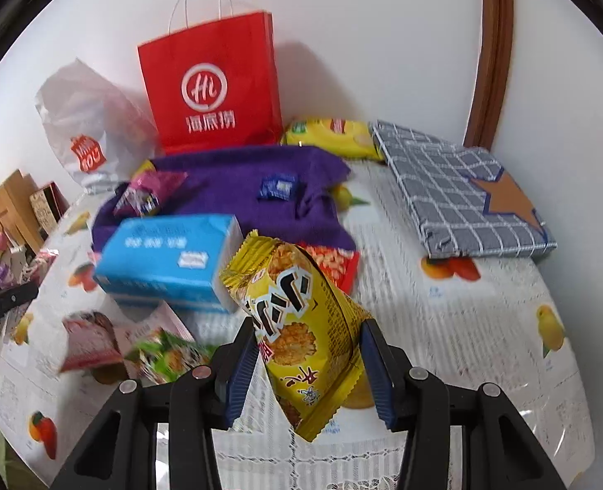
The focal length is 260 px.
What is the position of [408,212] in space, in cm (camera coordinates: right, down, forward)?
(14.9, -4.7, 33.3)

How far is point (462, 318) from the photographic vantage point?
212 mm

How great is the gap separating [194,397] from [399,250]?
26.4cm

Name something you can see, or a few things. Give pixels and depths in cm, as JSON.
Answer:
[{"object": "grey checked pouch", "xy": [463, 189], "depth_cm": 34.2}, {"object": "tablecloth", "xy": [449, 321], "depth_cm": 21.1}, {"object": "yellow chip bag", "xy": [329, 135], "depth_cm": 42.5}, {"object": "puffy yellow snack bag", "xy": [301, 313], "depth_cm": 8.2}]

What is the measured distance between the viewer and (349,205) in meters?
0.336

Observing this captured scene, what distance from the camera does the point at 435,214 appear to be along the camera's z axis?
0.916 ft

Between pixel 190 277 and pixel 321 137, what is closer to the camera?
pixel 190 277

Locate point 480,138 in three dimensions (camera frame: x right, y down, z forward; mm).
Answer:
(421, -263, 462)

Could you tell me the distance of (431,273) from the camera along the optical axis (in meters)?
0.252

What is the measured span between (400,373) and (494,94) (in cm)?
62.3

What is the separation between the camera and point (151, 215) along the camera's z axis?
320 millimetres

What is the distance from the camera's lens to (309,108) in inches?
19.07

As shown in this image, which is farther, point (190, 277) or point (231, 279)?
point (190, 277)

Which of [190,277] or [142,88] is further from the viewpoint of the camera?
[142,88]

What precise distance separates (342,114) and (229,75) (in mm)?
260

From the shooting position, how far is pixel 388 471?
12.4 centimetres

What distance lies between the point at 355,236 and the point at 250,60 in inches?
11.95

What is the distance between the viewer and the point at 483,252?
9.86 inches
